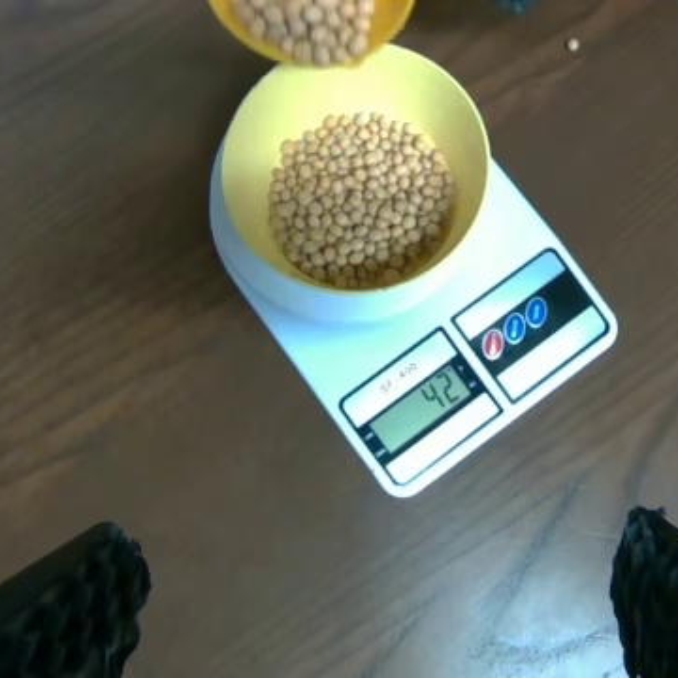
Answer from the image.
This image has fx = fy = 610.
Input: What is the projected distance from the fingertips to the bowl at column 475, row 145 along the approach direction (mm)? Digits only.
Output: 215
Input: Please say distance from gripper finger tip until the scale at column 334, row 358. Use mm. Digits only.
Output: 225
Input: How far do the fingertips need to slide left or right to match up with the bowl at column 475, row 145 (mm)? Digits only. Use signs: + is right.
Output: 44
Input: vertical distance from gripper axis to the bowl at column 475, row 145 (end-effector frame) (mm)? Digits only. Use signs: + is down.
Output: -29
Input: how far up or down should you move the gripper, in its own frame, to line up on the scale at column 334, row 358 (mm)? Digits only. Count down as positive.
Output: 76
